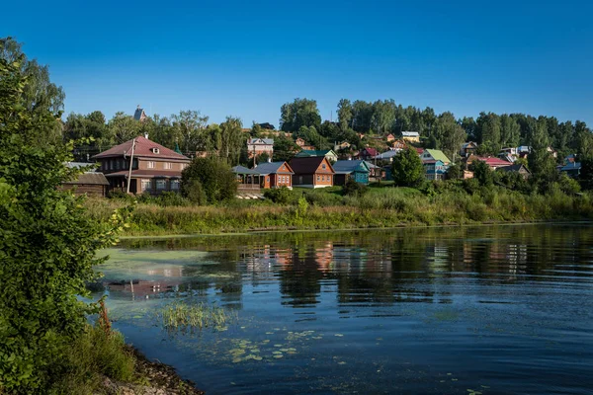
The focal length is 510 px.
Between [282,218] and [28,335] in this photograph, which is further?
[282,218]

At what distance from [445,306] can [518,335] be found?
3.14 metres

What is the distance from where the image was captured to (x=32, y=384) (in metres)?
6.61

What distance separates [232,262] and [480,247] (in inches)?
650

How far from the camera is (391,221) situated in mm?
53938

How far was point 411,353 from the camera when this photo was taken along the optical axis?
10.8 m

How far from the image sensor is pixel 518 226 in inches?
2162

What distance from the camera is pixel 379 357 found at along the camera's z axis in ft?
34.2

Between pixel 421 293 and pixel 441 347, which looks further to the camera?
pixel 421 293

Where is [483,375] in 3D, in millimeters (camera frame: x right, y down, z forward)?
(3475, 3310, 9438)

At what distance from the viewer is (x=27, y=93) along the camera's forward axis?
9805 mm

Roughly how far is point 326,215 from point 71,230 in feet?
149

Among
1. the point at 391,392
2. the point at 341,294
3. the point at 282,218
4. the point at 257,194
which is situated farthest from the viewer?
the point at 257,194

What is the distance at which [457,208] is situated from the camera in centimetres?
6047

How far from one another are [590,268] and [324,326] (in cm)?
1617

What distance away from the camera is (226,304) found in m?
15.6

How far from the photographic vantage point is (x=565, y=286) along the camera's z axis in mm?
18156

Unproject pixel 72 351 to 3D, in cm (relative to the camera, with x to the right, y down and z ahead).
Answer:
(-368, 252, 835)

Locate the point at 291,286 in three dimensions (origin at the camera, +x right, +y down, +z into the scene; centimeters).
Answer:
(-20, 330, 1878)

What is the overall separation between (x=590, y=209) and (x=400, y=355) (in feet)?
232

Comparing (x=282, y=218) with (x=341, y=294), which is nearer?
(x=341, y=294)

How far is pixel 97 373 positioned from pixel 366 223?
149 feet

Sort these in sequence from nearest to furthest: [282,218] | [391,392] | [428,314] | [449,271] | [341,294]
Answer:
[391,392] → [428,314] → [341,294] → [449,271] → [282,218]
